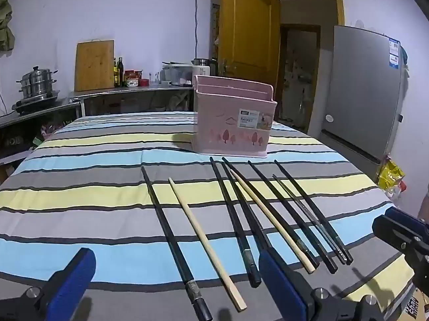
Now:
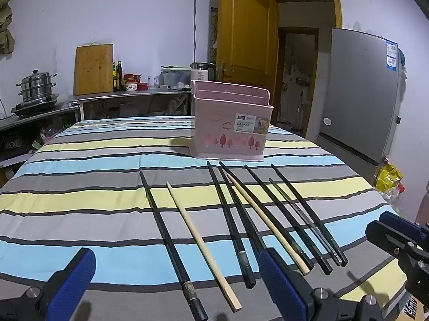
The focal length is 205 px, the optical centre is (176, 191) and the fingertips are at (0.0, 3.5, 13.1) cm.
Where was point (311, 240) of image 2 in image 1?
[316, 237]
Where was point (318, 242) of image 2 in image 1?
[323, 240]
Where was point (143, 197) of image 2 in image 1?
[145, 193]
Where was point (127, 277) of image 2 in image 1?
[129, 275]
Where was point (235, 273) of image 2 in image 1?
[240, 272]
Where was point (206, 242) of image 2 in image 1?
[210, 239]
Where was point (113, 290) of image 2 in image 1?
[115, 289]
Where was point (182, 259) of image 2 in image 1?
[185, 257]
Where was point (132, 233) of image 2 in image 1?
[134, 230]
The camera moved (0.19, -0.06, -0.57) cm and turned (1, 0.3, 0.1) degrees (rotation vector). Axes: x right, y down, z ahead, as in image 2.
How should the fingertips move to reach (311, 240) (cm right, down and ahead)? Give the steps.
Same point in image 1: (316, 237)
Lens distortion: too large to triangulate
Estimated depth ≈ 19.5 cm
Right of the camera ≈ 15.8 cm
Down from the camera ≈ 5.7 cm
From the fingertips = (right, down, depth) - fingertips = (15.8, 5.7, 19.5) - (0.0, 3.5, 13.1) = (15.8, 2.2, 6.4) cm
Between the fingers? no
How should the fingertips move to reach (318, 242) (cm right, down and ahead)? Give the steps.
Same point in image 1: (323, 240)
Lens distortion: too large to triangulate
Estimated depth ≈ 19.2 cm
Right of the camera ≈ 16.8 cm
Down from the camera ≈ 6.0 cm
From the fingertips = (right, down, depth) - fingertips = (16.8, 6.0, 19.2) - (0.0, 3.5, 13.1) = (16.8, 2.5, 6.1) cm
Between the fingers? no
